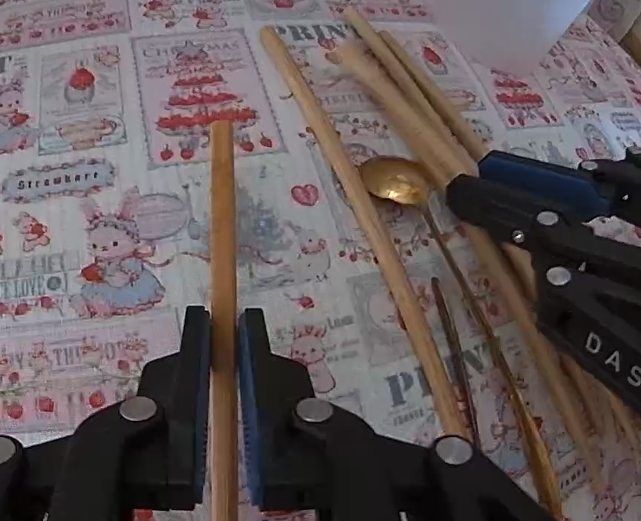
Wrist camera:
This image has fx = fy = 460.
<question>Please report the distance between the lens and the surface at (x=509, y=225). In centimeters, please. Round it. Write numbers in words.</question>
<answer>fifteen centimetres</answer>
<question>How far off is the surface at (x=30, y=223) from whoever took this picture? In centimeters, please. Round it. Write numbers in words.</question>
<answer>fourteen centimetres</answer>
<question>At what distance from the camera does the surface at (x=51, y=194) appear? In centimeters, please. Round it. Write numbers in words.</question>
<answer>fourteen centimetres</answer>
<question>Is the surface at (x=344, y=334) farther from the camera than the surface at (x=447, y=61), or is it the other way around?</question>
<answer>the surface at (x=447, y=61)</answer>
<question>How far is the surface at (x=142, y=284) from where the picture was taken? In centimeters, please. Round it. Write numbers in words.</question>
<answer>fourteen centimetres</answer>
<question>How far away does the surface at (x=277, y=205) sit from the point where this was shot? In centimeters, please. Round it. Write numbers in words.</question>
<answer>seventeen centimetres</answer>
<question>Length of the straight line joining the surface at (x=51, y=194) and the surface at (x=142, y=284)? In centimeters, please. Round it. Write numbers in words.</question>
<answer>five centimetres</answer>
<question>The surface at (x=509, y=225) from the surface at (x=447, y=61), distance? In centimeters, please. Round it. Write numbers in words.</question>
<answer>twelve centimetres</answer>
